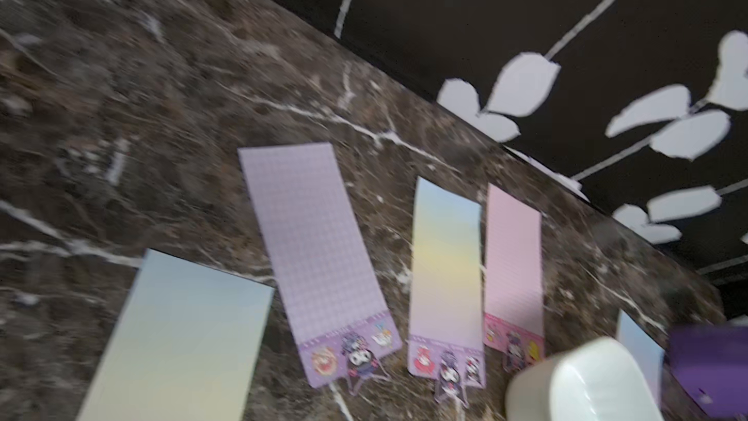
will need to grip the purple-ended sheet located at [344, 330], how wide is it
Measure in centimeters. 9.2
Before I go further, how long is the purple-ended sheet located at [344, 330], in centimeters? 21.8
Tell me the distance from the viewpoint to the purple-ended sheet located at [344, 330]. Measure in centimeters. 30.8
